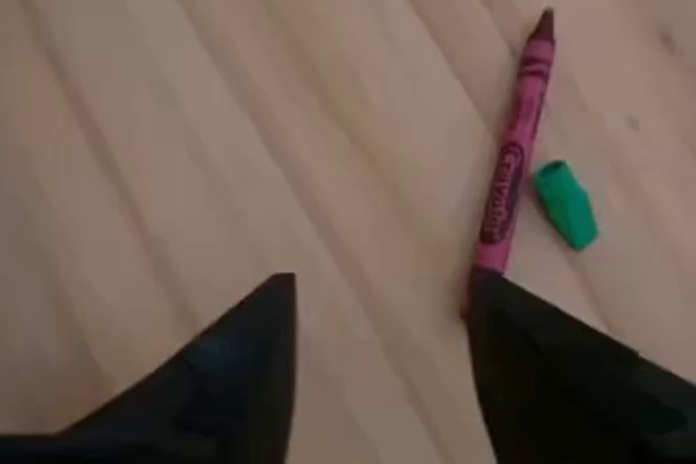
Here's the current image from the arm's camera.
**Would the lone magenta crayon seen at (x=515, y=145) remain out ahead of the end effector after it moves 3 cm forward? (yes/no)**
yes

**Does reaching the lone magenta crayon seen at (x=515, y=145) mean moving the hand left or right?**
right

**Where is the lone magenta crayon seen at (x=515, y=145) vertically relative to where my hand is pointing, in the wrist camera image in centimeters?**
0.4 cm up

